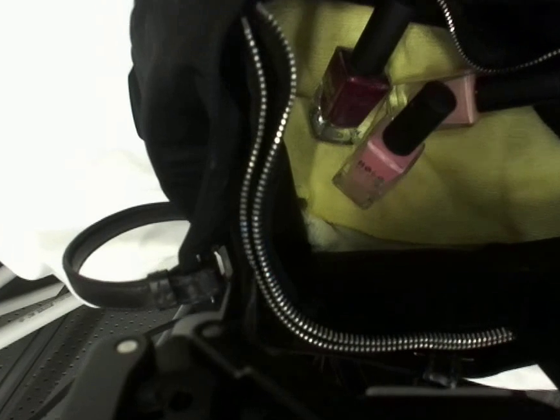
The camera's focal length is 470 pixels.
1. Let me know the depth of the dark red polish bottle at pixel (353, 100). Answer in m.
Estimated at 0.241 meters.
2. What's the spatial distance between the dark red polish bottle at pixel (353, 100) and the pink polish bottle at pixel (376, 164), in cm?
Somewhere around 3.5 centimeters.
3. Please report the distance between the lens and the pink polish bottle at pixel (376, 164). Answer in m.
I'd estimate 0.242 meters.
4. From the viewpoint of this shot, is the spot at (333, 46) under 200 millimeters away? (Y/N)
N
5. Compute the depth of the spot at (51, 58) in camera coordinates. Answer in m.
About 0.323 meters.
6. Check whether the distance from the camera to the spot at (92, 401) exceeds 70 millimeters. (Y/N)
Y
